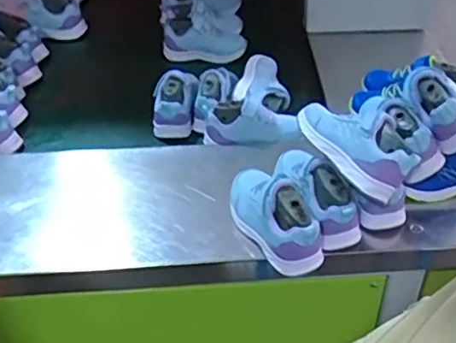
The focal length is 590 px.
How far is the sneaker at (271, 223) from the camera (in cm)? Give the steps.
Opposite edges: (237, 175), (319, 267)
True size across the line of sight ≈ 15.2 cm
Apparent size = √((319 - 237)² + (267 - 175)²) = 123 px
Distance = focal length · true size / apparent size = 590 · 15.2 / 123 = 72.9 cm
